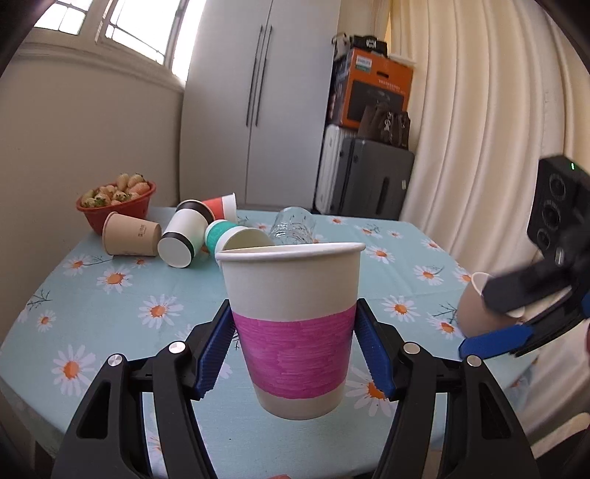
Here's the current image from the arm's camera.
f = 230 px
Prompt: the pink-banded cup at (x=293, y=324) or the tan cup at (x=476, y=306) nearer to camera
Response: the pink-banded cup

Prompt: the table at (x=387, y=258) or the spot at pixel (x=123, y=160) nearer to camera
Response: the table at (x=387, y=258)

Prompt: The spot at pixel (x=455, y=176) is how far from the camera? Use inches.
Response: Roughly 33.3 inches from the viewpoint.

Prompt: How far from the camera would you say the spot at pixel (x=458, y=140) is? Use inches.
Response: The spot at pixel (x=458, y=140) sits about 30.7 inches away.

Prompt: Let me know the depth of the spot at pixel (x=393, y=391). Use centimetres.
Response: Depth: 6.0 centimetres.

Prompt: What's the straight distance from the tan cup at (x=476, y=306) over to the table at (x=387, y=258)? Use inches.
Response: It comes to 8.0 inches.

